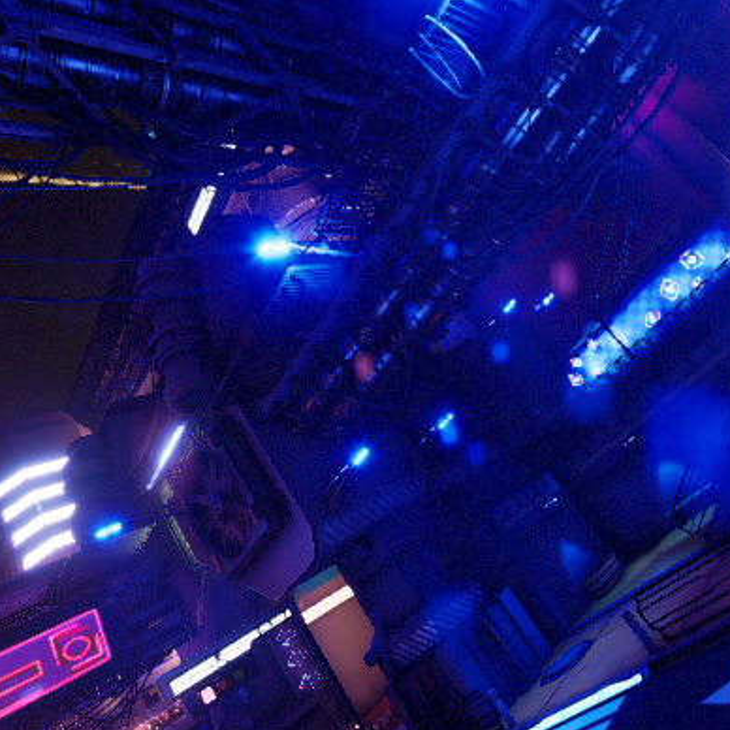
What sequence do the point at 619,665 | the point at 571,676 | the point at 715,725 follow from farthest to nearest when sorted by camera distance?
1. the point at 571,676
2. the point at 619,665
3. the point at 715,725

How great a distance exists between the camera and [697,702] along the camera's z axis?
34.3ft

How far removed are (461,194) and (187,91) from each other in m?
6.62

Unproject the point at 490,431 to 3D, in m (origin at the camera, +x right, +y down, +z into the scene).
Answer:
(6.19, 3.15, 28.67)

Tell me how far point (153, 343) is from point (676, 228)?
86.9 feet

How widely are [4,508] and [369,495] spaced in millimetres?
53321

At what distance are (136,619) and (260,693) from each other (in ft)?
26.4

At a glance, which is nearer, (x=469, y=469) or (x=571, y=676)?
(x=571, y=676)

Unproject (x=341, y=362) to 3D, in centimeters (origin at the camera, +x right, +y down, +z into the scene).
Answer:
(-60, -15, 1940)

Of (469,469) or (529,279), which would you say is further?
(529,279)

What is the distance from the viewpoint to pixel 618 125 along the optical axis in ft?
43.5

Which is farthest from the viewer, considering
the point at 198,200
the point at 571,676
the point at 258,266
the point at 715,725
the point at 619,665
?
the point at 198,200

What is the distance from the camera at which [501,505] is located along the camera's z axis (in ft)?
83.5

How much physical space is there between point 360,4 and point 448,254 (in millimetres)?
8452

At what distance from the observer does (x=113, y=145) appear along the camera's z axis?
10.4 metres

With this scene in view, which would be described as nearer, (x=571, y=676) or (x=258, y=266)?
(x=571, y=676)

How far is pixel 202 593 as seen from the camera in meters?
36.6

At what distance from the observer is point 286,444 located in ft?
71.0

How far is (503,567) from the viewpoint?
24062 millimetres

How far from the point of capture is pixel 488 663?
66.1ft

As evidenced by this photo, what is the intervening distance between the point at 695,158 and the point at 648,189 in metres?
2.72

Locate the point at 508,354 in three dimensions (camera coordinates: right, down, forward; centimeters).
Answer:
(818, -64, 3274)

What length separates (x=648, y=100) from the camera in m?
30.0
